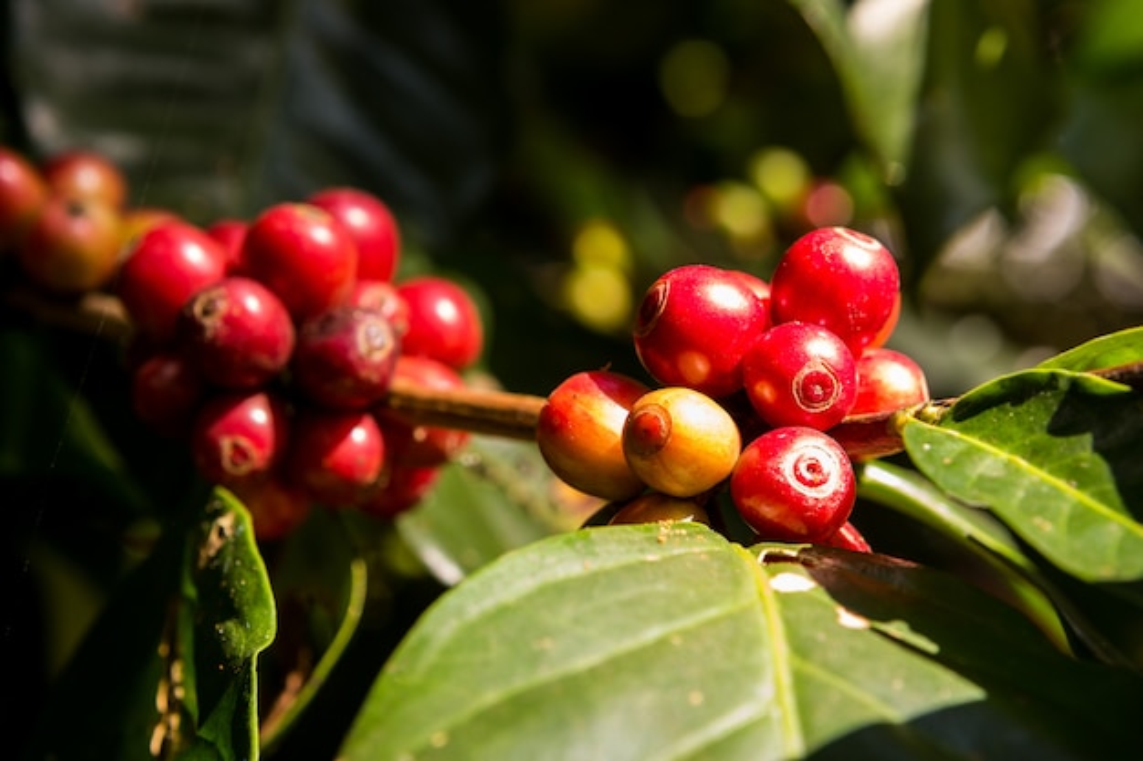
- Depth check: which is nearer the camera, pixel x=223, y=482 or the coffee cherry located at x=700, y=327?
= coffee cherry located at x=700, y=327
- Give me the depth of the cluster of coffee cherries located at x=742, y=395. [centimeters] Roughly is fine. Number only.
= 20
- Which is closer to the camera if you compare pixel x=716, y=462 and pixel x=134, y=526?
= pixel x=716, y=462
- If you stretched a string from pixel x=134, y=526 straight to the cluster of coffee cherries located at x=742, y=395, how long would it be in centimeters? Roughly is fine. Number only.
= 13
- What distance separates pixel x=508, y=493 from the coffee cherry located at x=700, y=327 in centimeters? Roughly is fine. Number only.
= 10
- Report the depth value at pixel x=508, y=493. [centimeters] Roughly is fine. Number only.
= 28
